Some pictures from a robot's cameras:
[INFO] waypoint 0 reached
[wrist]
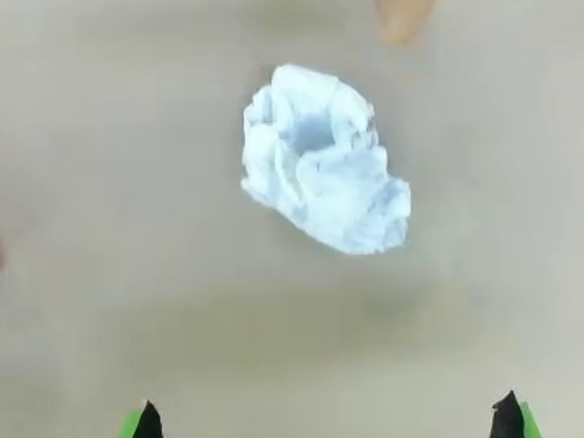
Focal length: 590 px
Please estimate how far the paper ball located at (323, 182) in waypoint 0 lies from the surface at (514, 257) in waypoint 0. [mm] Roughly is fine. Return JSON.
{"estimate_mm": 86}

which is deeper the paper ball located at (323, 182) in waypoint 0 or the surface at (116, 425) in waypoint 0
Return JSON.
{"estimate": "surface at (116, 425) in waypoint 0"}

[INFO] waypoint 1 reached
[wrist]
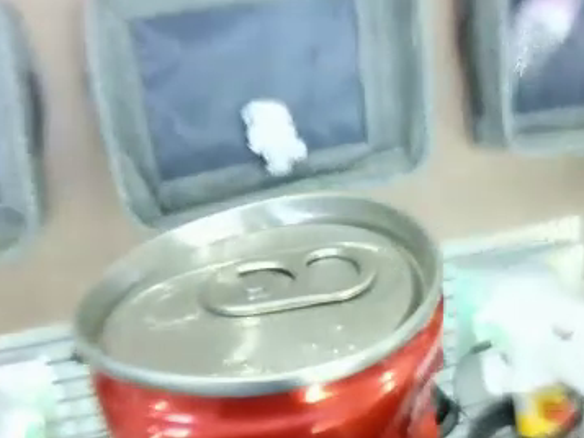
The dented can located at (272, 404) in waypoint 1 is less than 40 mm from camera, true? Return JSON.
{"estimate": false}

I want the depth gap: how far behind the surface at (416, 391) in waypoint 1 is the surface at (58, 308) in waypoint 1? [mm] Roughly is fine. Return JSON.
{"estimate_mm": 466}

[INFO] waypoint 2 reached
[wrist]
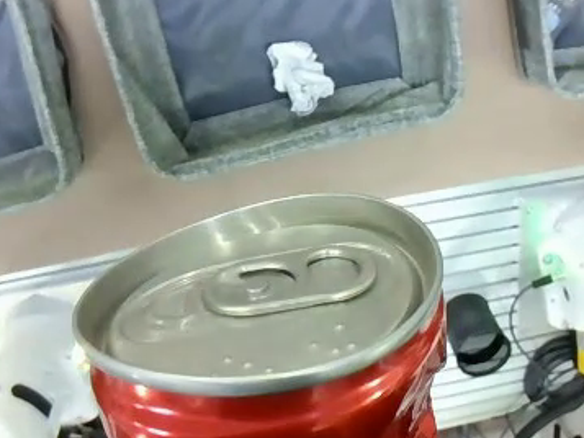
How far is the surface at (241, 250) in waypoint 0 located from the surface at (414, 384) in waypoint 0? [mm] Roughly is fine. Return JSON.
{"estimate_mm": 83}

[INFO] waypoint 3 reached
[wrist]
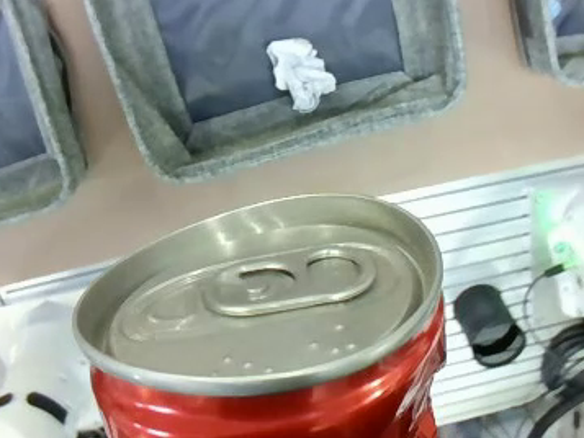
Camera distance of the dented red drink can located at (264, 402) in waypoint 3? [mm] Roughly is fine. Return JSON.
{"estimate_mm": 87}

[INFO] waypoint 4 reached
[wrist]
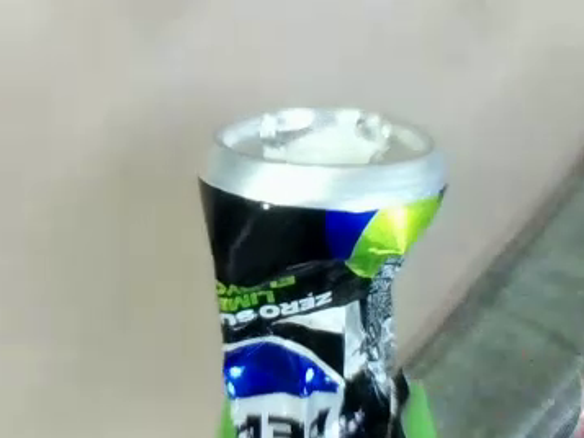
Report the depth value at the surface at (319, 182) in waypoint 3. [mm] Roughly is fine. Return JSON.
{"estimate_mm": 603}

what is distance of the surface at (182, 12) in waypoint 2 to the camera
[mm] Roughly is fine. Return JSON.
{"estimate_mm": 517}

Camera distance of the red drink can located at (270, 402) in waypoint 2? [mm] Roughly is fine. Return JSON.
{"estimate_mm": 88}

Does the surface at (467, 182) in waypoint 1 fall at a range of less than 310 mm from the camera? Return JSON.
{"estimate": false}

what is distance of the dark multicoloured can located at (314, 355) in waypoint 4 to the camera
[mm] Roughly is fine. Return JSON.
{"estimate_mm": 109}

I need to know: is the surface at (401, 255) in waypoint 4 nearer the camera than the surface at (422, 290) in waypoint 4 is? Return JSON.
{"estimate": true}

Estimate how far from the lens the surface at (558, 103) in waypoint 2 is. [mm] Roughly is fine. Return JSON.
{"estimate_mm": 581}

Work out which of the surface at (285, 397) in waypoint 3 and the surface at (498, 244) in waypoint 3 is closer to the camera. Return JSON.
{"estimate": "surface at (285, 397) in waypoint 3"}

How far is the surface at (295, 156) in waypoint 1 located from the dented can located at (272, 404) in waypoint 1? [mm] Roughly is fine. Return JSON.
{"estimate_mm": 482}

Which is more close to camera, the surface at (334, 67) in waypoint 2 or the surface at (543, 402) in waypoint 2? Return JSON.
{"estimate": "surface at (334, 67) in waypoint 2"}

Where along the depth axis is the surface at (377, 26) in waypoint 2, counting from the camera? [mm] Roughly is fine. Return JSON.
{"estimate_mm": 536}

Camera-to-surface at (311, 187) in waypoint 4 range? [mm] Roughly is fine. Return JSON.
{"estimate_mm": 99}

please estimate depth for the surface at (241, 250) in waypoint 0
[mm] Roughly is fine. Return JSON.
{"estimate_mm": 206}

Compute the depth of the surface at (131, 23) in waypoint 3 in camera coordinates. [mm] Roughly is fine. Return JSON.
{"estimate_mm": 505}

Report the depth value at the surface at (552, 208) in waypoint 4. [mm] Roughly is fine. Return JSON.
{"estimate_mm": 270}

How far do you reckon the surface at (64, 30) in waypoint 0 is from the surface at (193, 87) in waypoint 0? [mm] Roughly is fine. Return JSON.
{"estimate_mm": 52}

